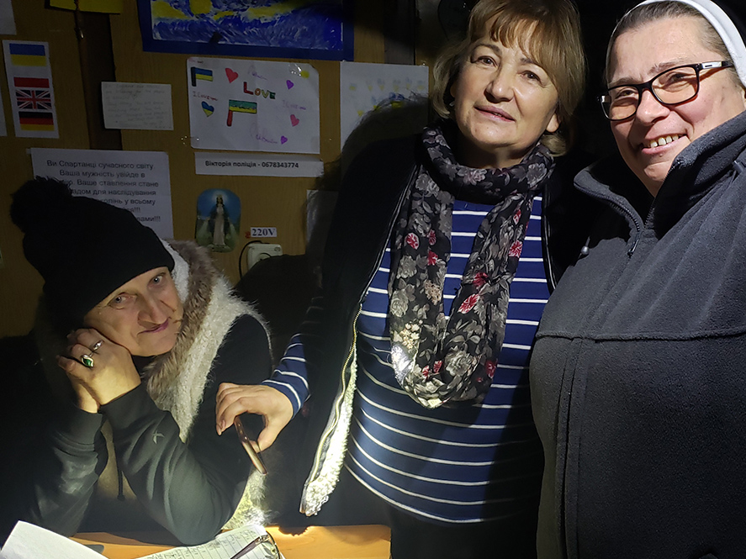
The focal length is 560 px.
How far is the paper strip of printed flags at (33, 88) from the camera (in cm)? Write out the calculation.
Opposite edges: (25, 40), (36, 137)
Actual span: about 21.1 cm
Apparent span = sqrt((36 - 25)^2 + (137 - 40)^2) = 98 px
Distance = focal length * actual span / apparent span = 560 * 21.1 / 98 = 120.6 cm
